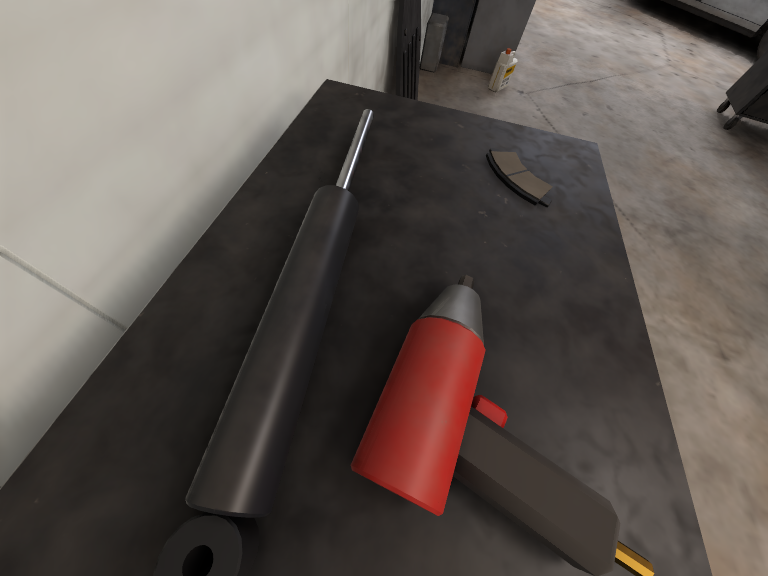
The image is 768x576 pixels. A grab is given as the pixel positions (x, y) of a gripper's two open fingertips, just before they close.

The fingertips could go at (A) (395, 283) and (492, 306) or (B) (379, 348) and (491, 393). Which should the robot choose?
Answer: B

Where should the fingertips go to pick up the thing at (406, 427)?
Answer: [[382, 353], [483, 400]]

